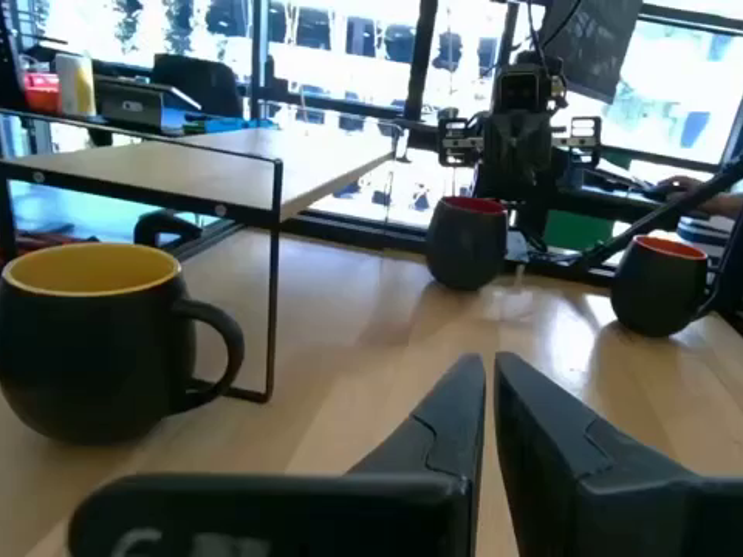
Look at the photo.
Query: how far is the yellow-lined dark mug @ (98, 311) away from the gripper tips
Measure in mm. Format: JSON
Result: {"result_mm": 245}
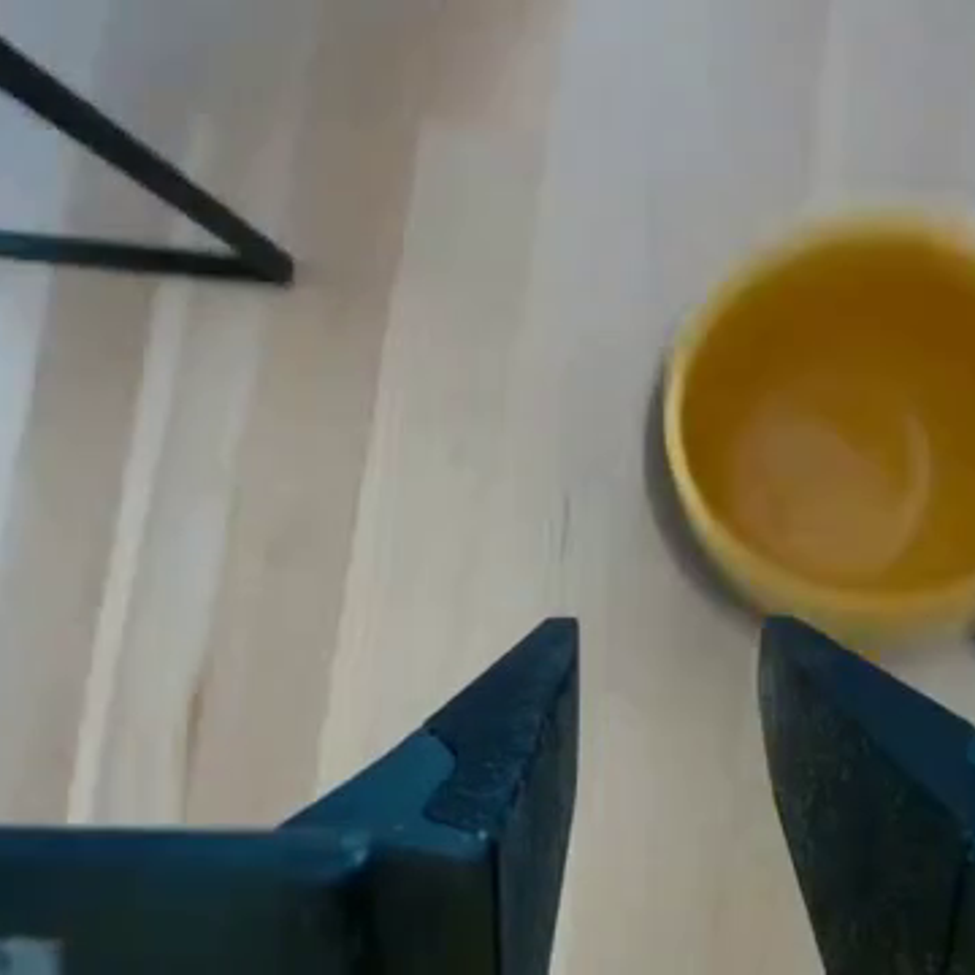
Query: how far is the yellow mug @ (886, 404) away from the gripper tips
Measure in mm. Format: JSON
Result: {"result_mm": 183}
